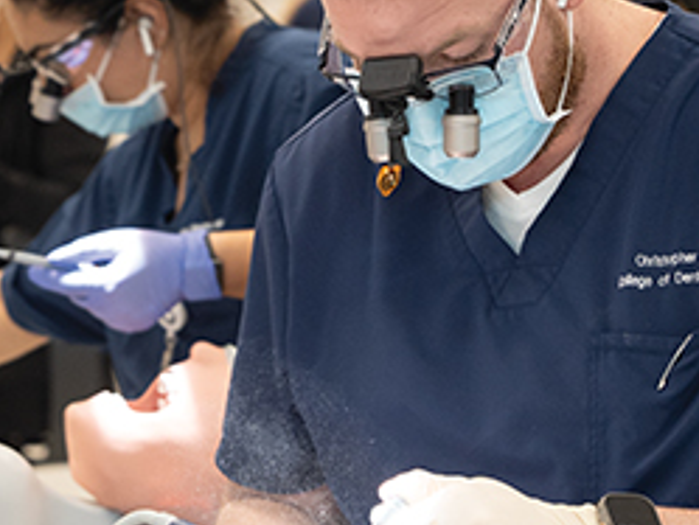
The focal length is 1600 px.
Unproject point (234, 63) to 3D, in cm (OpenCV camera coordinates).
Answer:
(-15, -26, 206)

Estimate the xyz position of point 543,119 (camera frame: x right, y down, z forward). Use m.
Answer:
(0.16, -0.12, 1.37)

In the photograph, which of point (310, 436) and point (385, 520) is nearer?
point (385, 520)

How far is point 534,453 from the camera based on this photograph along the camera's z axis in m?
1.33

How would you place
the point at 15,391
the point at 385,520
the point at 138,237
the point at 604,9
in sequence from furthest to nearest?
1. the point at 15,391
2. the point at 138,237
3. the point at 604,9
4. the point at 385,520

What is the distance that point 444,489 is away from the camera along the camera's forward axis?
115 cm

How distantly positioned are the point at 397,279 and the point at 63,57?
758 mm

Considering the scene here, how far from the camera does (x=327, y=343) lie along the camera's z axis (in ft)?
4.84

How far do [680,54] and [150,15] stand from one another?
0.83 m

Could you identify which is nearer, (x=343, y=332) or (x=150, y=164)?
(x=343, y=332)

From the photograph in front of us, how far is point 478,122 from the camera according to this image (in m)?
1.32

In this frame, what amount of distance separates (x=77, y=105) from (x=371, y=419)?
2.76 ft

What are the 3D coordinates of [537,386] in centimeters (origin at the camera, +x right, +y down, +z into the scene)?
(15, 10, 134)

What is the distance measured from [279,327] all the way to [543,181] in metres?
0.29

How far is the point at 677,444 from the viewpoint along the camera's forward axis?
51.1 inches

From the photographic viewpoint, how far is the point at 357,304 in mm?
1465

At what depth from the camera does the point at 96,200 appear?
7.22ft

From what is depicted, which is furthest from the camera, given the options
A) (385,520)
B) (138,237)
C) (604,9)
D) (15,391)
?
(15,391)

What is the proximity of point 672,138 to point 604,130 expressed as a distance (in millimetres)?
57

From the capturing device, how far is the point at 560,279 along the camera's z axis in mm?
1364

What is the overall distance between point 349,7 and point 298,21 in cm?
226

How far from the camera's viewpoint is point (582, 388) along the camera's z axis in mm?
1325
